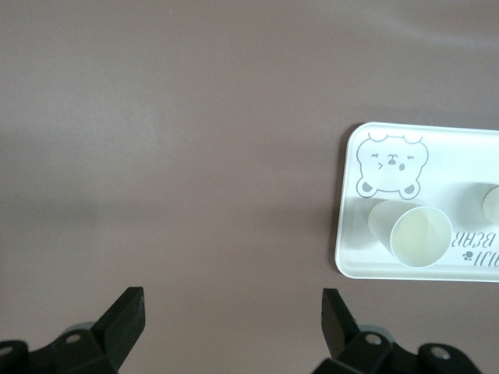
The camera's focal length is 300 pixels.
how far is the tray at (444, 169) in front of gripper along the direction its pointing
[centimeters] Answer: about 27 centimeters
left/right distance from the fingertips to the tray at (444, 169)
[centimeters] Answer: 28 centimeters right
